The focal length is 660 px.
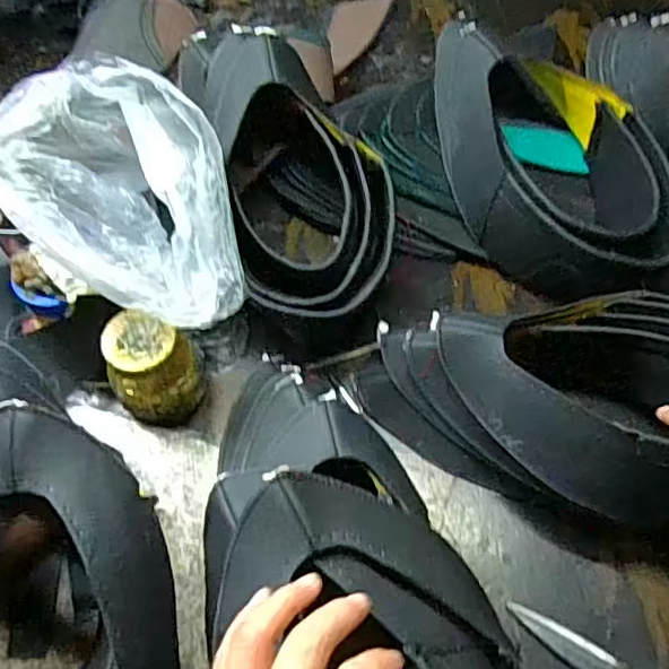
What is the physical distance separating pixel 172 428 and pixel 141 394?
0.143ft

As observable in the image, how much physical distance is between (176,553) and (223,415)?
0.11m

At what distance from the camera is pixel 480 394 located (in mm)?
475

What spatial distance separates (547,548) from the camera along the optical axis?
19.20 inches

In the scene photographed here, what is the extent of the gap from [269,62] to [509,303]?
0.979ft

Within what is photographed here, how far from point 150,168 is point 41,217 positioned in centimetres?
8.4

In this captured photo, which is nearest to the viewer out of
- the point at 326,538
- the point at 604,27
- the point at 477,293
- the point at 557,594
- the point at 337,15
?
the point at 326,538

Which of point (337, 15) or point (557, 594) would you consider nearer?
point (557, 594)

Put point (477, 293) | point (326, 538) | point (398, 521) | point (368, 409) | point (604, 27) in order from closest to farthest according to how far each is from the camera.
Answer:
point (326, 538) → point (398, 521) → point (368, 409) → point (477, 293) → point (604, 27)

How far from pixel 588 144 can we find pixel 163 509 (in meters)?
0.52

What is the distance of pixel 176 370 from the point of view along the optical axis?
1.662 ft

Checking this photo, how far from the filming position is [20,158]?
0.47 m

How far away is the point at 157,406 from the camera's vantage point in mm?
508

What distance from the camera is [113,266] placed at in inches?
18.49

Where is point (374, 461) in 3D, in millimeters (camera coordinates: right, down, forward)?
(28, 87, 455)

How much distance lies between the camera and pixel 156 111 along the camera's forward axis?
19.71 inches

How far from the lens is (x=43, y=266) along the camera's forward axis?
0.51 meters

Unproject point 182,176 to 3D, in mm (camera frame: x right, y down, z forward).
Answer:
(-112, -116, 486)

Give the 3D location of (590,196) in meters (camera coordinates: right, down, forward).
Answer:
(0.249, -0.135, 0.645)

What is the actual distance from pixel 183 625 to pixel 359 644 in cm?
16.3

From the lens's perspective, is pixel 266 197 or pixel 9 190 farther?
pixel 266 197

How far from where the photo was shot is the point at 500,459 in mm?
481

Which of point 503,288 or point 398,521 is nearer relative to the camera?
point 398,521
